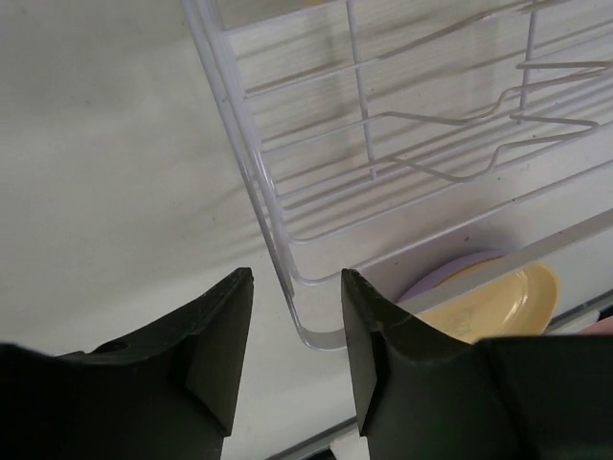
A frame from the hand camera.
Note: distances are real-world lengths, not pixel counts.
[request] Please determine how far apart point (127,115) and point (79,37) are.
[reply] Approx. 38 millimeters
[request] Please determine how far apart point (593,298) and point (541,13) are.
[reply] Approx. 417 millimeters
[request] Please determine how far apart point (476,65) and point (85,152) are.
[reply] Approx. 241 millimeters
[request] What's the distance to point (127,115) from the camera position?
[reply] Approx. 192 millimeters
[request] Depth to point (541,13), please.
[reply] Approx. 237 millimeters
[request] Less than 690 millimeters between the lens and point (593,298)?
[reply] Yes
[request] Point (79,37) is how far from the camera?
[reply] Approx. 168 millimeters
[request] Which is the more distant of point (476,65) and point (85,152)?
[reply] Point (476,65)
